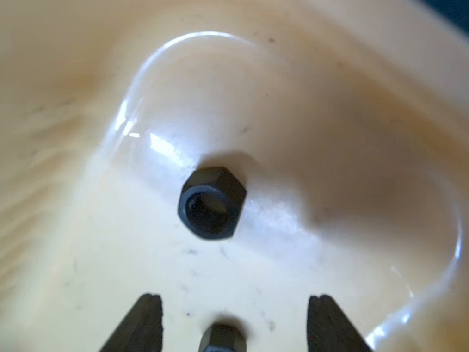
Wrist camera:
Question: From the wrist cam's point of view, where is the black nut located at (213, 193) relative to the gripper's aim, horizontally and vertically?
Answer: Left by 3 mm, up by 30 mm.

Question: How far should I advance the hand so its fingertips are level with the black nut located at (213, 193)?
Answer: Roughly 17 mm.

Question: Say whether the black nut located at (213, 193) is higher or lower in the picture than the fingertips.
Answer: Higher.

